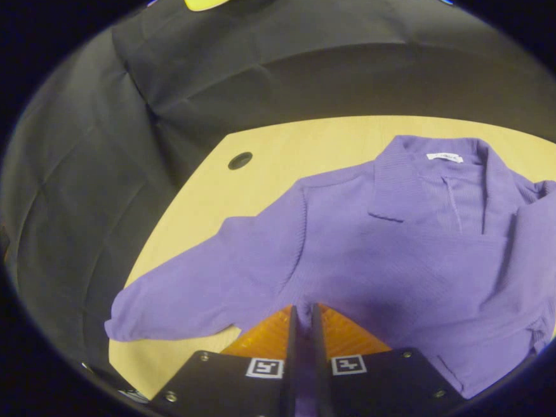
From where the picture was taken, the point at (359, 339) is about 82 mm away.
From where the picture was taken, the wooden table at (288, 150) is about 346 mm away.
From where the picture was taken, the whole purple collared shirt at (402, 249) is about 159 mm away.
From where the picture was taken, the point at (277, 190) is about 287 mm away.
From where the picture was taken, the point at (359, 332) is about 90 mm away.
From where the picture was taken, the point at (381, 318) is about 124 mm away.
